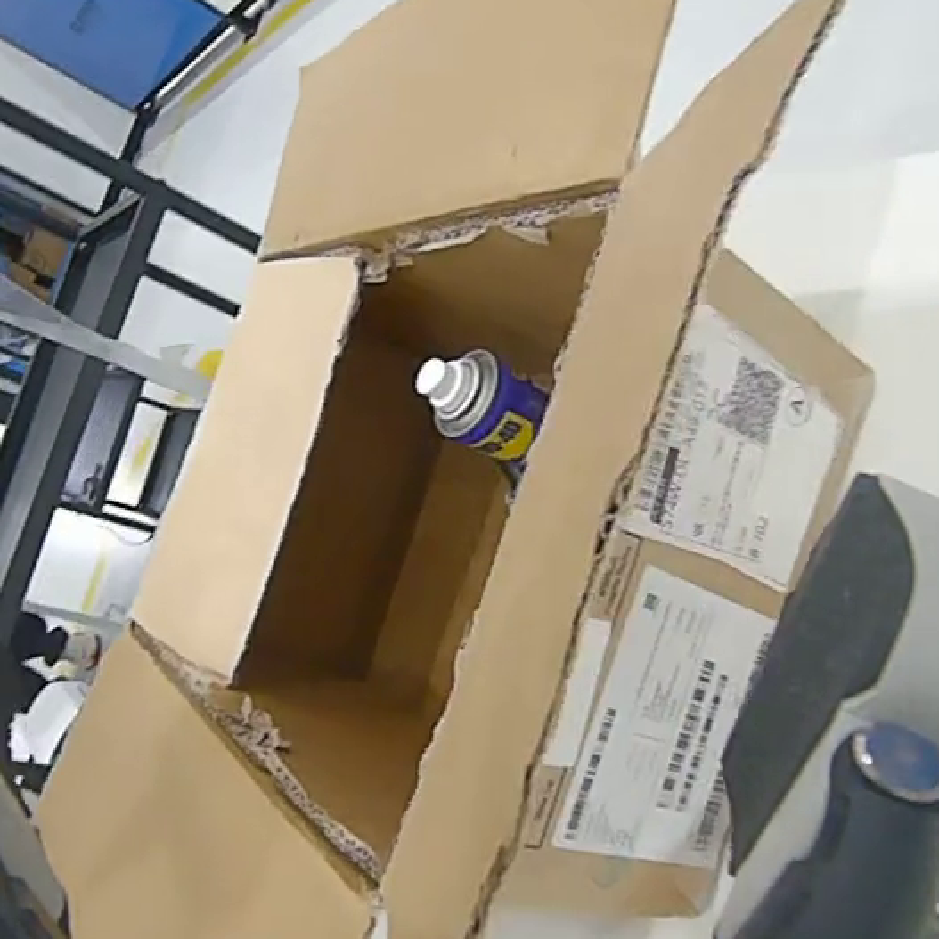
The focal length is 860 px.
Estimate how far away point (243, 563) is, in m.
0.432
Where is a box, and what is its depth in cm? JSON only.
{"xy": [234, 861], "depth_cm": 30.9}
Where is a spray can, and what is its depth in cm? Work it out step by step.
Pixel: (480, 405)
Endpoints: (456, 440), (503, 364)
Apparent span = √((503 - 456)² + (440 - 364)²) = 89 px
Actual span ≈ 4.3 cm
Depth = focal length · actual span / apparent span = 860 · 4.3 / 89 = 41.6 cm
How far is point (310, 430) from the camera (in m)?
0.417
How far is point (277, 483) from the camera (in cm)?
42.7
